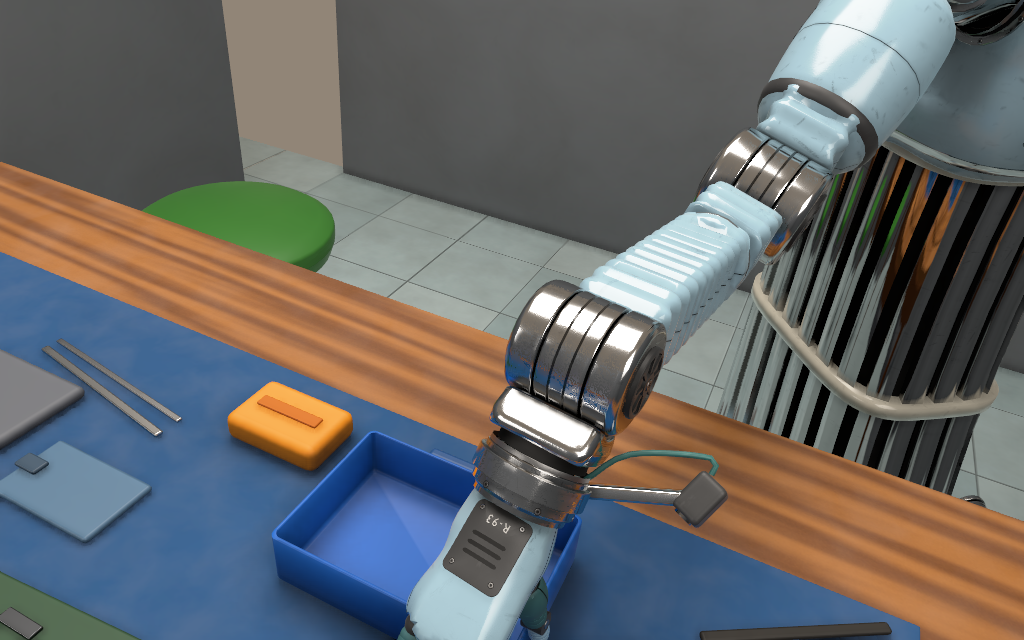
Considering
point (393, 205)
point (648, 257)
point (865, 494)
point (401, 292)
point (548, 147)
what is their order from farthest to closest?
point (393, 205) → point (548, 147) → point (401, 292) → point (865, 494) → point (648, 257)

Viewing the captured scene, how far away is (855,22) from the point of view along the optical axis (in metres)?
0.618

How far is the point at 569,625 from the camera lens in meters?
0.495

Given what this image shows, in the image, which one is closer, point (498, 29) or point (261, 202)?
point (261, 202)

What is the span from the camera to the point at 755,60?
202.4 centimetres

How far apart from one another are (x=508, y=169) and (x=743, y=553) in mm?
2100

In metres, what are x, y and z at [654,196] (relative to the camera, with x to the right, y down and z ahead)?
(0.460, -0.399, 2.347)

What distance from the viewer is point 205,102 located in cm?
202.4

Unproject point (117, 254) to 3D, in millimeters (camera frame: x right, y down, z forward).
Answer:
(-456, -76, 839)

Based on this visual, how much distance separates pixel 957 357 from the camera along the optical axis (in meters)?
0.921

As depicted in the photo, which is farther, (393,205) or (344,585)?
(393,205)

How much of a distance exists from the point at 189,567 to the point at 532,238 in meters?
2.113

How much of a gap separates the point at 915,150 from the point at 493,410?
2.201 feet

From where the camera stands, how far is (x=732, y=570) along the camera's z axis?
54.5 cm

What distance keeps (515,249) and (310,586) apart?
6.663ft

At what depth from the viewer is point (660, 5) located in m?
2.061

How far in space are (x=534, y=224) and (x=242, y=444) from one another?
2.060m

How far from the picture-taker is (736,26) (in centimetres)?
200.3

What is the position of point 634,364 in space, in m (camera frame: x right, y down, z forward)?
(0.060, 0.022, 0.354)

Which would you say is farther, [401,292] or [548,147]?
[548,147]

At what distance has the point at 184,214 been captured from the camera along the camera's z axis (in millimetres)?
1533

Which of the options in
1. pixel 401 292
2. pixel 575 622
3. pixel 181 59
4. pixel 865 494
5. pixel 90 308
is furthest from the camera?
pixel 401 292

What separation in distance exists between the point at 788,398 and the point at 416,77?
1.873 meters
